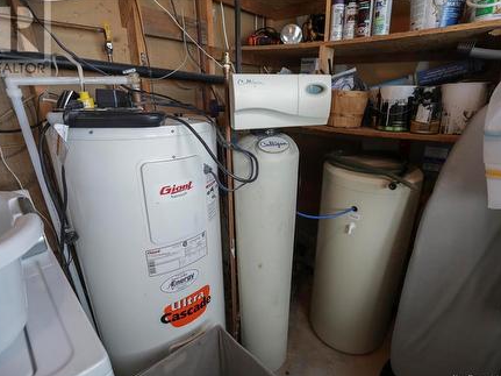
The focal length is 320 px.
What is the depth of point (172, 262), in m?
0.982
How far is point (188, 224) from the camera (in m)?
0.974
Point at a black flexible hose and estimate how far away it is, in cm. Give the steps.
Position in the image: (370, 170)
Endpoints: (327, 156), (417, 188)
Size in the image = sqrt((417 - 327)^2 + (188 - 156)^2) = 96 px
Actual size: about 39.9 cm
Depth = focal length * actual size / size in the image = 320 * 39.9 / 96 = 133.0 cm
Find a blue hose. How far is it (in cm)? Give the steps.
Position in the image: (327, 215)
Endpoints: (298, 215), (357, 210)
Size in the image = sqrt((357 - 298)^2 + (215 - 210)^2) = 59 px
Actual size: about 25.5 cm
Depth = focal length * actual size / size in the image = 320 * 25.5 / 59 = 138.3 cm
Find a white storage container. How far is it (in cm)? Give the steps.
Position in the image: (362, 254)
Endpoints: (345, 352), (376, 161)
Size in the image = sqrt((376 - 345)^2 + (352 - 161)^2) = 193 px
Actual size: about 84.3 cm
Depth = focal length * actual size / size in the image = 320 * 84.3 / 193 = 139.8 cm
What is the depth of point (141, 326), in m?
1.012
